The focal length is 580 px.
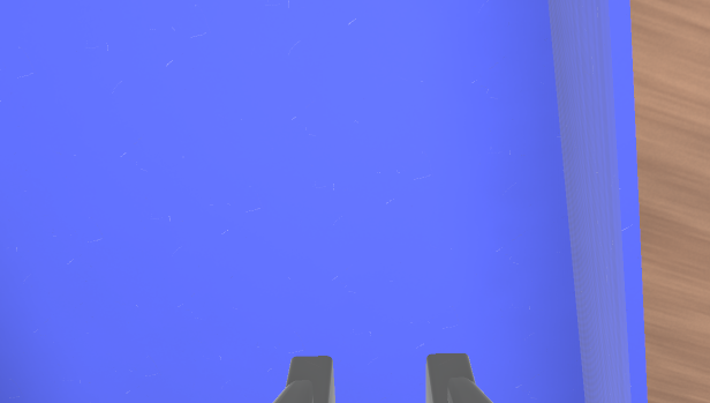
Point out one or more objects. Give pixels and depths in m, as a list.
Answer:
- tray (247,206): 0.180 m

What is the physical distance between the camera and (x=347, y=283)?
0.616 ft

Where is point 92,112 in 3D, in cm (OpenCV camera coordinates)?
(-7.7, -2.6, 17.2)

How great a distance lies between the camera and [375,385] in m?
0.20

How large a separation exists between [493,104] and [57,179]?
13.4 centimetres

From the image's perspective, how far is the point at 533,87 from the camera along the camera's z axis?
163mm

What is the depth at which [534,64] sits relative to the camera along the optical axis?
16.1cm

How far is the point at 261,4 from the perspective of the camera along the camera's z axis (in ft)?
0.52

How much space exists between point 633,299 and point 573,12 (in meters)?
0.07

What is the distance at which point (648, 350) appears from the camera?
0.19 m

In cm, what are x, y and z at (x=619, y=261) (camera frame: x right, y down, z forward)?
(6.1, 1.4, 13.4)

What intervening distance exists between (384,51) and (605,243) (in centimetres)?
7.7

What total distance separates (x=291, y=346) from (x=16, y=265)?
9.4 cm

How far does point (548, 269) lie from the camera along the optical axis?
182 mm

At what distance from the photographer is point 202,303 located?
19.3cm
